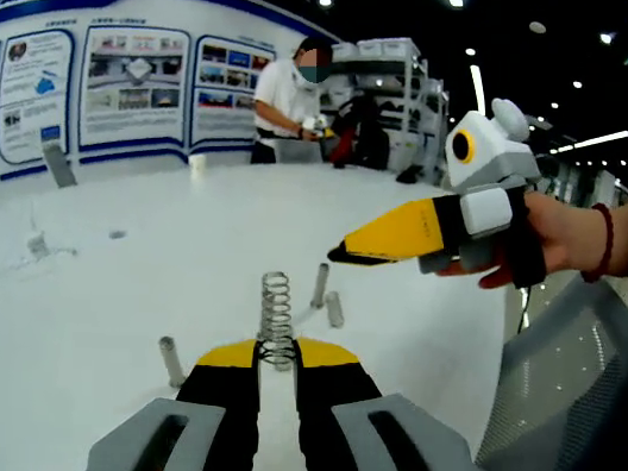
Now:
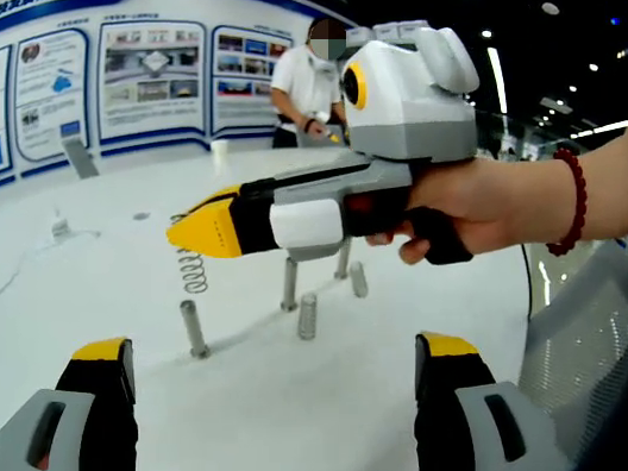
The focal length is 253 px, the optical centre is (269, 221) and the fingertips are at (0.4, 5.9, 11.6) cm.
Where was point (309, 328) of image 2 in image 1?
[285, 359]
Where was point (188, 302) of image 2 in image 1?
[167, 339]
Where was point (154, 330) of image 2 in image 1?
[132, 360]
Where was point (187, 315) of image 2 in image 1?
[166, 352]
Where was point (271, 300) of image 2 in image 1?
[247, 330]
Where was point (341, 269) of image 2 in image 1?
[318, 298]
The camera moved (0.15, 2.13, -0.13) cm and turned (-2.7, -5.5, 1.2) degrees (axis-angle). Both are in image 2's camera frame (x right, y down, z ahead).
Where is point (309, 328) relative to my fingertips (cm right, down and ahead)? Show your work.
Match in image 1: (285, 359)
Lens distortion: too large to triangulate
Depth: about 21.1 cm
Right of the camera: about 3.6 cm
Down from the camera: about 9.6 cm
Offset = (right, down, depth) - fingertips = (3.6, 9.6, 21.1) - (0.4, 5.9, 11.6) = (3.2, 3.7, 9.5) cm
Is that point where the fingertips would close? no
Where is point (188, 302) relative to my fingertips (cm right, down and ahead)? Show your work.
Match in image 1: (167, 339)
Lens distortion: too large to triangulate
Depth: about 16.7 cm
Right of the camera: about -5.8 cm
Down from the camera: about 5.8 cm
Offset = (right, down, depth) - fingertips = (-5.8, 5.8, 16.7) - (0.4, 5.9, 11.6) = (-6.2, -0.1, 5.1) cm
Is that point where the fingertips would close? no
